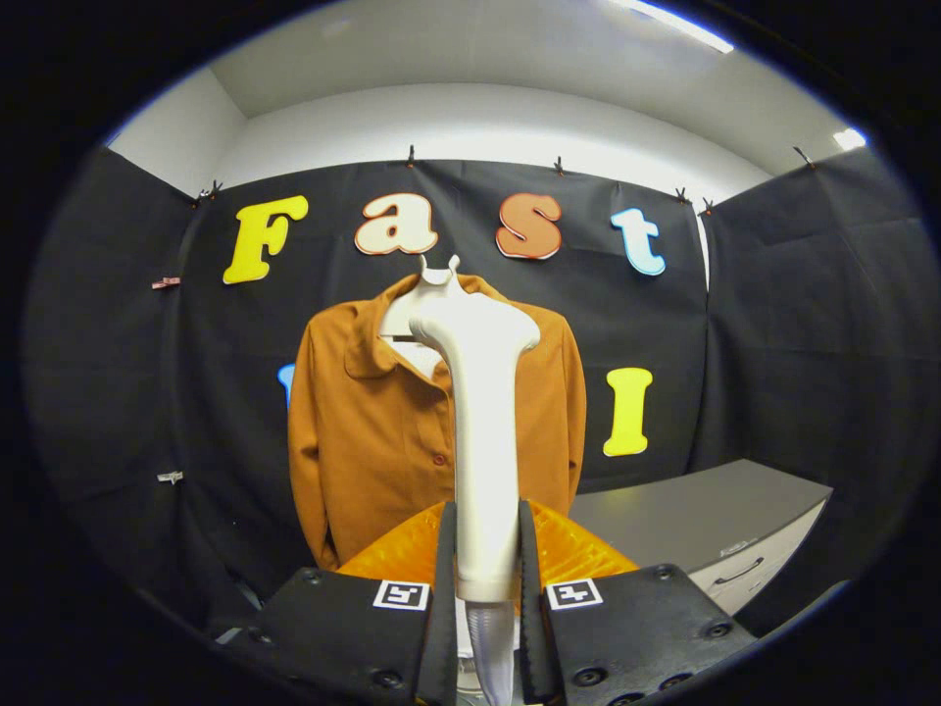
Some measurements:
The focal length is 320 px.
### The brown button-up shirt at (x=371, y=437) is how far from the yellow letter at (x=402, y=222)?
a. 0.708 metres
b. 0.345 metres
a. 0.708 metres

